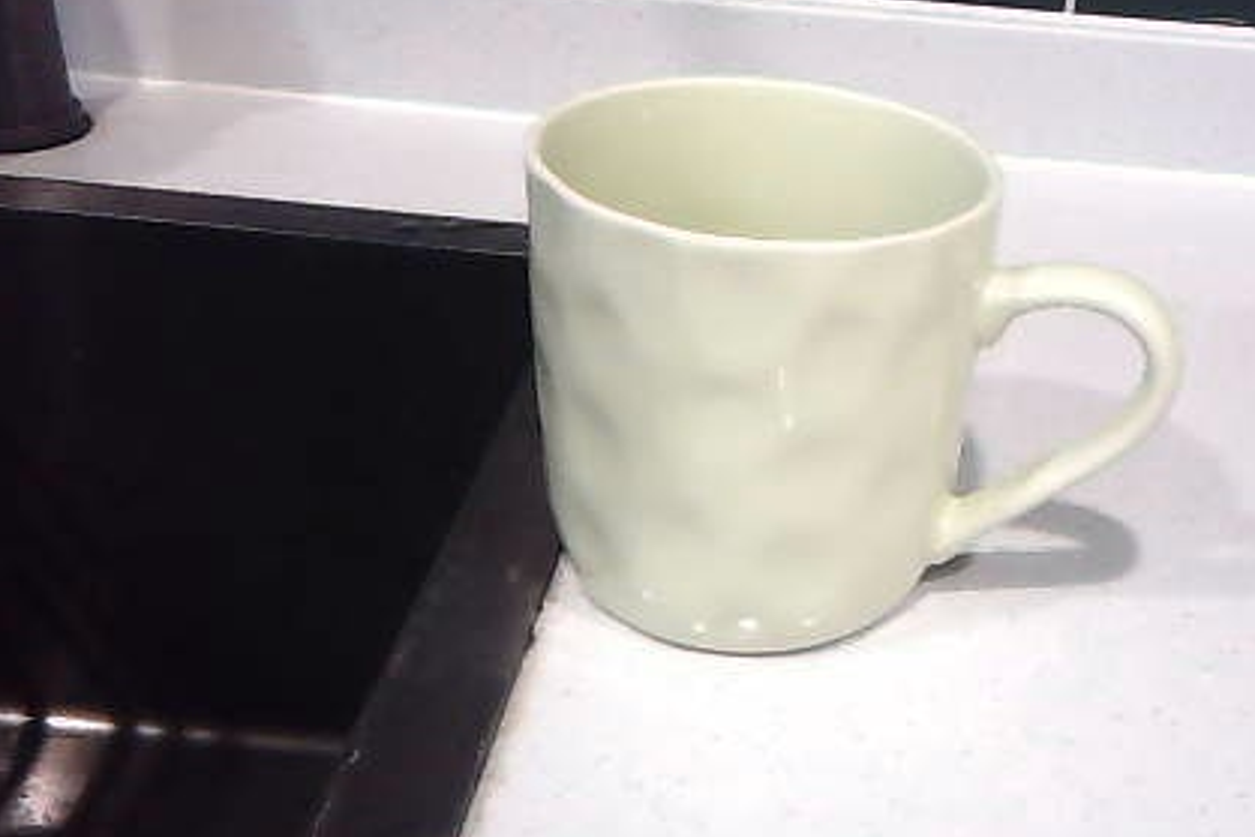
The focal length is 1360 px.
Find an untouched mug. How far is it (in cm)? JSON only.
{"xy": [770, 289], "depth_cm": 23.3}
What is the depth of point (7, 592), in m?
0.48
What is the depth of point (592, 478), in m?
0.26
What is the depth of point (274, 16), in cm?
52.7
